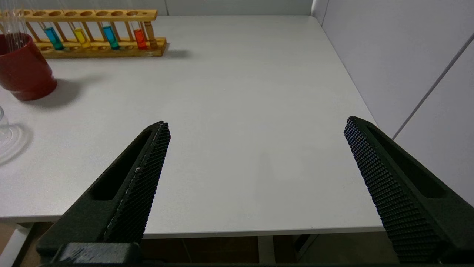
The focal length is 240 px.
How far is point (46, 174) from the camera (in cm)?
32.6
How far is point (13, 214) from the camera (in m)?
0.29
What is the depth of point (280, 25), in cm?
63.6
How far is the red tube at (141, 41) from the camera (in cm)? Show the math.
True size ≈ 4.1 cm
Endpoints: (138, 29), (143, 49)
Apparent size = √((143 - 138)² + (49 - 29)²) = 21 px
Depth = focal length × true size / apparent size = 240 × 4.1 / 21 = 46.9 cm
